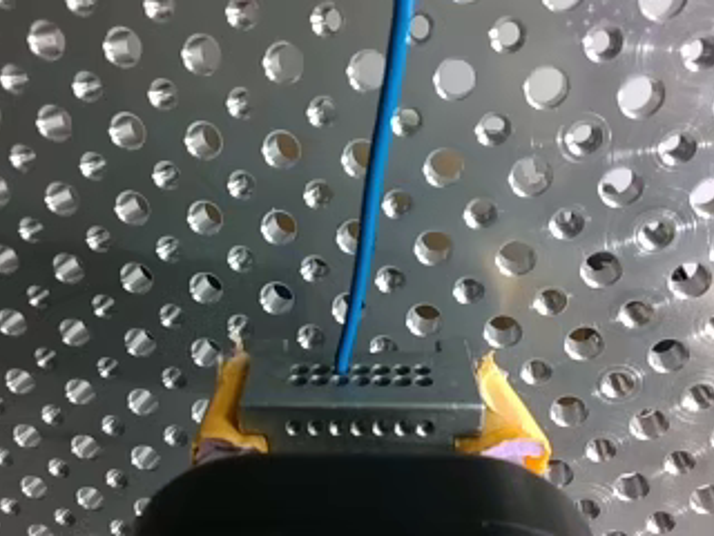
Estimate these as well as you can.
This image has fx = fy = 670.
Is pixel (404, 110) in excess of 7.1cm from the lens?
Yes
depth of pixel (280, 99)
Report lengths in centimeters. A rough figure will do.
About 16cm
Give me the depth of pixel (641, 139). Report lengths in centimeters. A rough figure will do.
About 15cm
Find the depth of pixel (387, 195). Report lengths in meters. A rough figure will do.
About 0.17m
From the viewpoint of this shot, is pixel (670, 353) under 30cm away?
Yes
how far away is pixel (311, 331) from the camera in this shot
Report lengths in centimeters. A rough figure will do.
About 18cm
